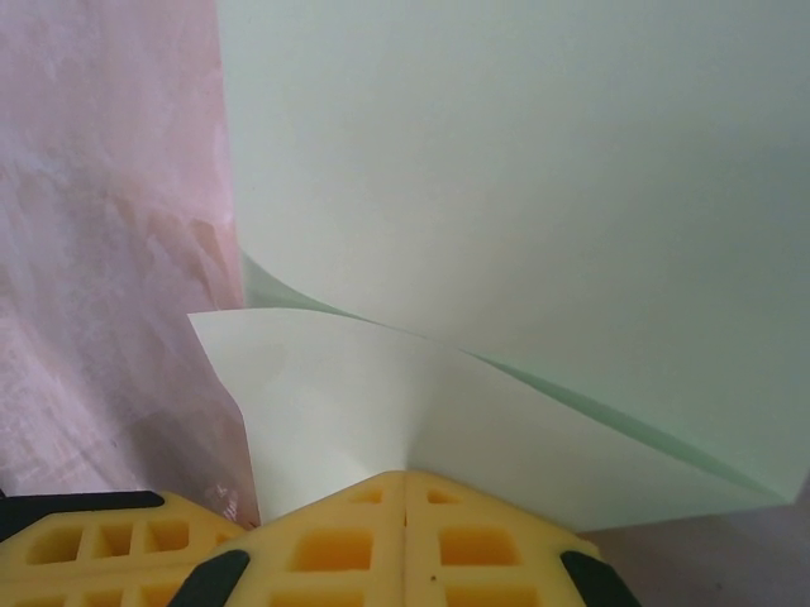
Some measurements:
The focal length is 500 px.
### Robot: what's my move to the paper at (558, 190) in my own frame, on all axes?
In gripper coordinates, the offset from the fingertips to the paper at (558, 190) is 0.019 m right, 0.059 m up and 0.006 m back.

